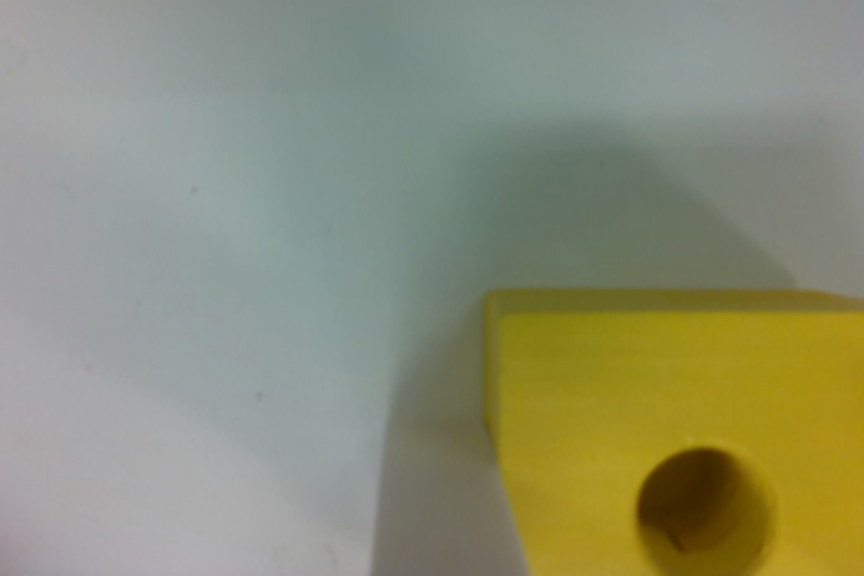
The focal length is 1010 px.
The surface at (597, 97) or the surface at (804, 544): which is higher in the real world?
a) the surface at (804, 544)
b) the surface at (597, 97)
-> a
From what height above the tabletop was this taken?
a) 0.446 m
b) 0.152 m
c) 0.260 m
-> b
